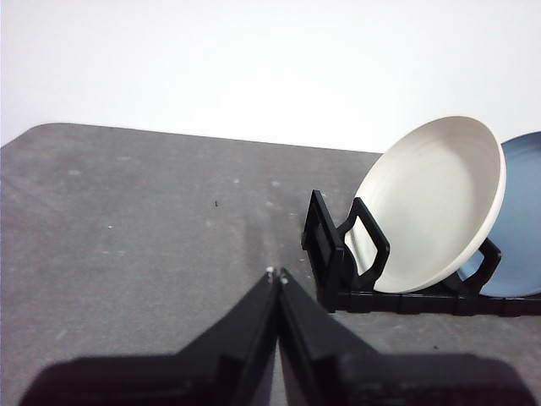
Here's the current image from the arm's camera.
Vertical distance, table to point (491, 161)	16.9 cm.
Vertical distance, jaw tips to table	18.6 cm.
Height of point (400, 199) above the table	8.1 cm.
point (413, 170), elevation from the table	11.5 cm.
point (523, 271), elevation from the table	5.8 cm.
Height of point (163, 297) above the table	0.0 cm.
